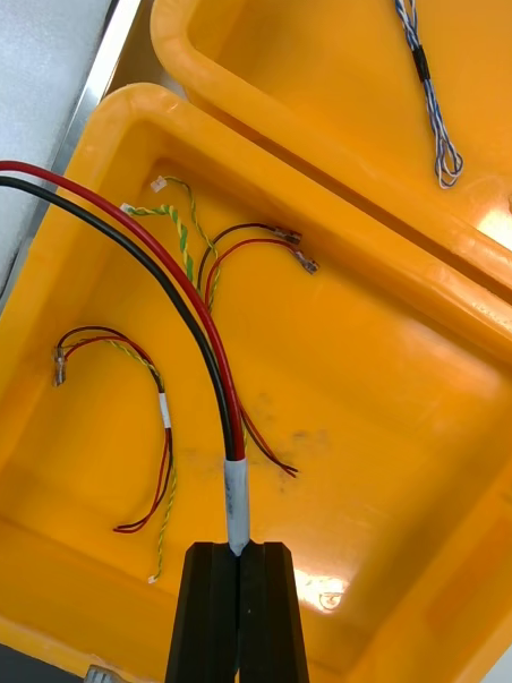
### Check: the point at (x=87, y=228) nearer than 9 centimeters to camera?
No.

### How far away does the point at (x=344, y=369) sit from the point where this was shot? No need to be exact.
It's 29 centimeters away.

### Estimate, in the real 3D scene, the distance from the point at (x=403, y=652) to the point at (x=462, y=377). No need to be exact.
Looks like 20 centimeters.

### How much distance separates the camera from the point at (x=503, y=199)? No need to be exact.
About 27 centimeters from the camera.

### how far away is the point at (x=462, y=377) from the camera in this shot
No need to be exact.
Estimated at 30 centimeters.

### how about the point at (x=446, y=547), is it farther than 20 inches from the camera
No.

